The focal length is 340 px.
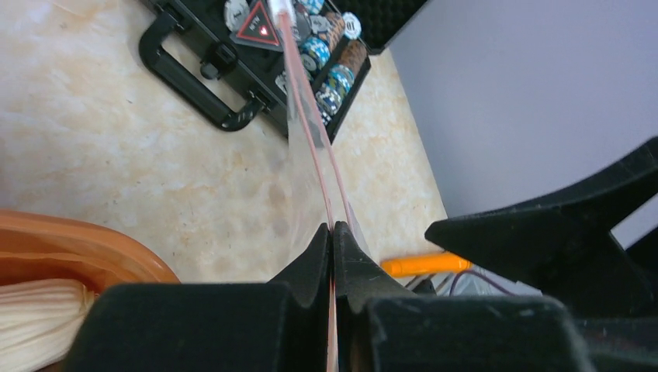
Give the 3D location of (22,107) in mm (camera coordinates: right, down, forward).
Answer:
(-264, -67, 281)

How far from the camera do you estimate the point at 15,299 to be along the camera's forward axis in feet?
0.69

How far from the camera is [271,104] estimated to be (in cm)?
39.8

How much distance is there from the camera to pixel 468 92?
680mm

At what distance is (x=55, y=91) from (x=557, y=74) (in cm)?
70.1

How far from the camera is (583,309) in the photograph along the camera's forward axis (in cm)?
16.6

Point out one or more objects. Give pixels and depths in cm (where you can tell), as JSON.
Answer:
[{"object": "case handle", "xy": [187, 81], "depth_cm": 36.1}, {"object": "zipper", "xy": [306, 133]}]

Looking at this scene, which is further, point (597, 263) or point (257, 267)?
point (257, 267)

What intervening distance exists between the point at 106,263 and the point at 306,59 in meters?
0.35

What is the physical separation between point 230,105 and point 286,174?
113mm

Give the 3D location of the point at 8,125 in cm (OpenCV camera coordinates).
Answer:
(-26.8, -5.0, 27.3)

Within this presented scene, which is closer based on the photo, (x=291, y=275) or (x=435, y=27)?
(x=291, y=275)

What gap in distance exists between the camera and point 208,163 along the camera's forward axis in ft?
1.25

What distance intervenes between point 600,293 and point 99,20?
0.46m

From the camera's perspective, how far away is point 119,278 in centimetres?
22.5

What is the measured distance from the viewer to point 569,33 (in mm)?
546

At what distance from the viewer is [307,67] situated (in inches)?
18.17

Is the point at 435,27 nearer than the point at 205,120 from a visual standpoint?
No
